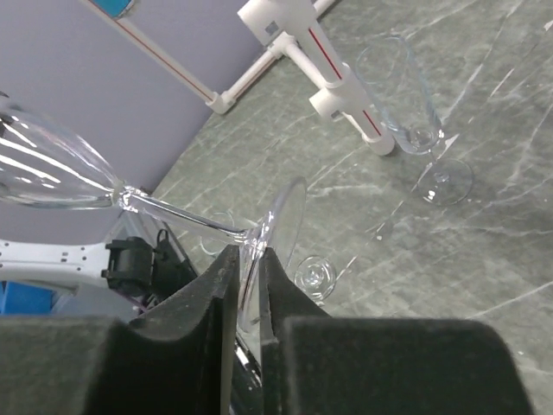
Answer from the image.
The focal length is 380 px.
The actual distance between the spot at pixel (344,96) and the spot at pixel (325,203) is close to 20.2cm.
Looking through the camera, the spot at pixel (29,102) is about 66.7cm away.
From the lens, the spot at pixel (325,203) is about 59.4cm away.
